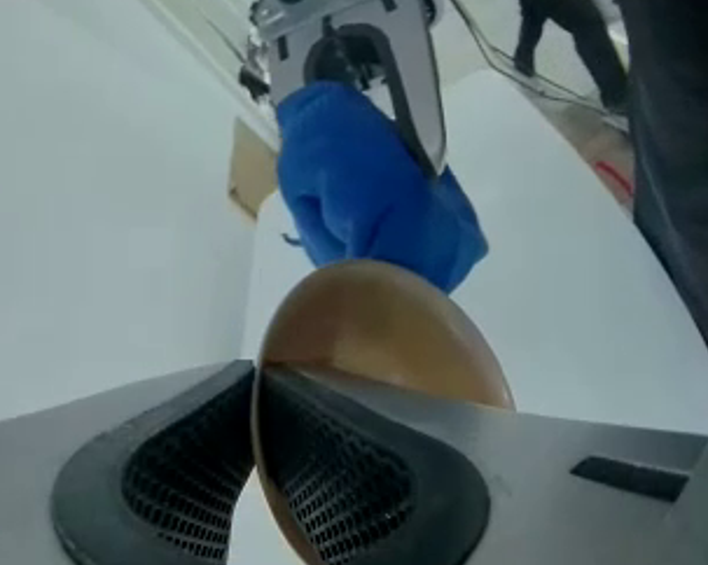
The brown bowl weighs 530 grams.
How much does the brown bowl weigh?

530 grams

Which lies at the greater depth: the point at (122, 155) or the point at (237, 54)?

the point at (237, 54)

How far is the brown bowl at (393, 332) from where the picture was taken?

around 16.0 cm

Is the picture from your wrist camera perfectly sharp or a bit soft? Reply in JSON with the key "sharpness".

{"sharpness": "a bit soft"}

what depth is the point at (354, 290) at

around 15.0 cm

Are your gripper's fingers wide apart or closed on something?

Closed on something

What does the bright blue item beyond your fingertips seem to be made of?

It seems to be made of soft fabric.

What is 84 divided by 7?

84 divided by 7 is 12.

